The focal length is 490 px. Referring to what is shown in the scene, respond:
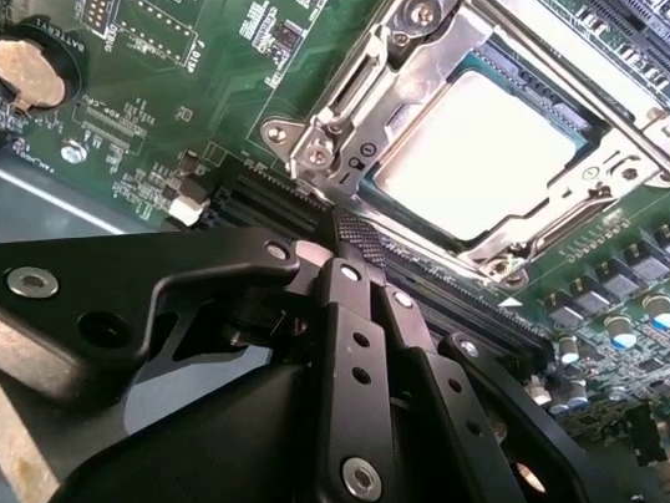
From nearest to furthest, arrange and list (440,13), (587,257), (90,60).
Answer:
(440,13) → (90,60) → (587,257)

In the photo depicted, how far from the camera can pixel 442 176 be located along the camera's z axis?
0.135m

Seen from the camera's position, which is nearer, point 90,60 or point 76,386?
point 76,386

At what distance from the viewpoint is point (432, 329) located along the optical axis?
0.638 ft

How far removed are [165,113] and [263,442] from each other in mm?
107

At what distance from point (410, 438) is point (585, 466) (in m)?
0.037

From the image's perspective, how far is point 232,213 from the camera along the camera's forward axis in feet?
0.518

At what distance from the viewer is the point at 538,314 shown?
180 millimetres

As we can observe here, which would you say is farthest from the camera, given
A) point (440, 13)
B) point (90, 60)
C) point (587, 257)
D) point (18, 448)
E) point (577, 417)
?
point (577, 417)

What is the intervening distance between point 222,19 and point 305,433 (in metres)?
0.101

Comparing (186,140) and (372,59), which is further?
(186,140)

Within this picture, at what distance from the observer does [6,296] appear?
0.208 feet

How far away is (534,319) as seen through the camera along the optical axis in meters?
0.182

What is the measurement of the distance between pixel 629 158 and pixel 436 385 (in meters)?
0.082

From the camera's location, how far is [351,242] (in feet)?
0.462

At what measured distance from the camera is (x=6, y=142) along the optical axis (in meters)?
0.158

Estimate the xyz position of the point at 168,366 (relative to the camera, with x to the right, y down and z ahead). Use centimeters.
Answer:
(-3.2, 2.2, 9.5)

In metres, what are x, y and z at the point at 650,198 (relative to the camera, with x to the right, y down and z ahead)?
(0.090, -0.015, 0.140)

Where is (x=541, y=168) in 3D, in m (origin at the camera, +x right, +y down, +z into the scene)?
(0.054, -0.022, 0.130)

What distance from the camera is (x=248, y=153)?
0.488 ft

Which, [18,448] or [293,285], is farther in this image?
[293,285]

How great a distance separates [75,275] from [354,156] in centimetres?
8.2

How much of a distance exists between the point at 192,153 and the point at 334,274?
0.068 meters
